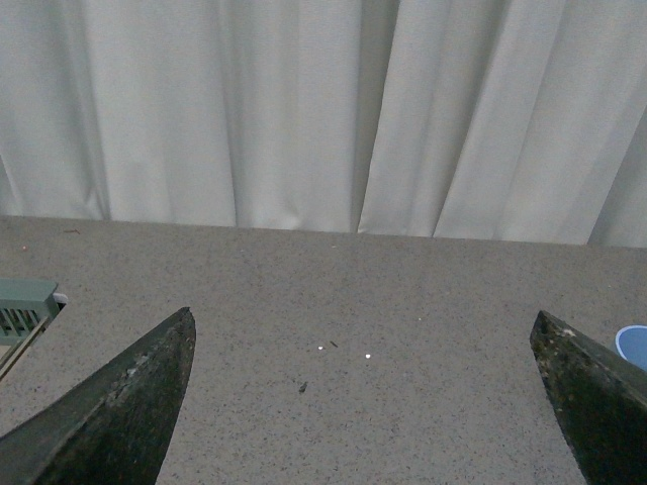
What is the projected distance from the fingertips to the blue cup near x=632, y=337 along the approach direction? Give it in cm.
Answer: approx. 19.4 cm
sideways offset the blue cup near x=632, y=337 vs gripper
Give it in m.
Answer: 0.271 m right
